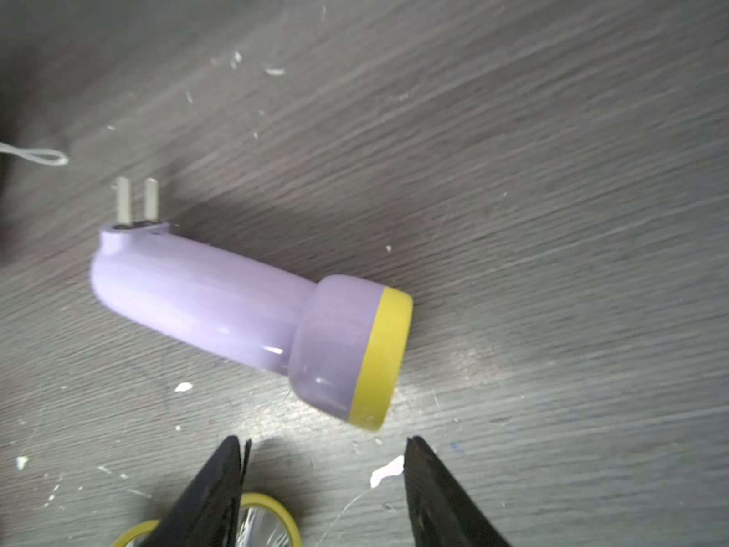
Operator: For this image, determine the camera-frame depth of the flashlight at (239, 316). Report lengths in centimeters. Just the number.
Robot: 10.0
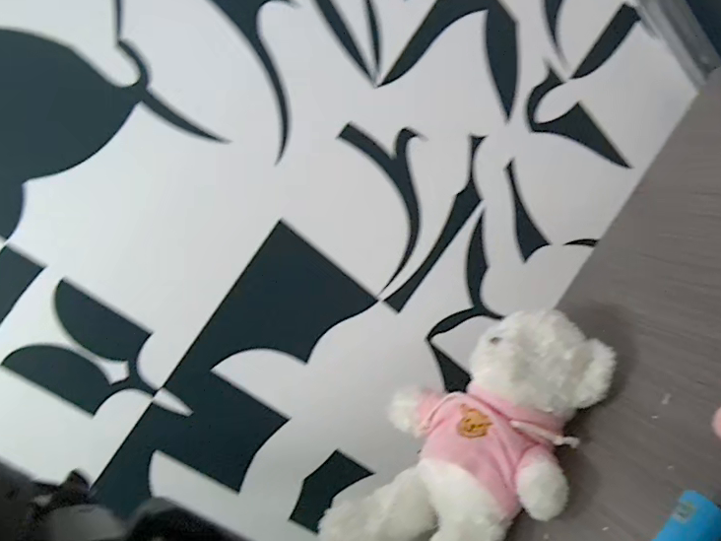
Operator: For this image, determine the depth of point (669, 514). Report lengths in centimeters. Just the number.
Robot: 45.2
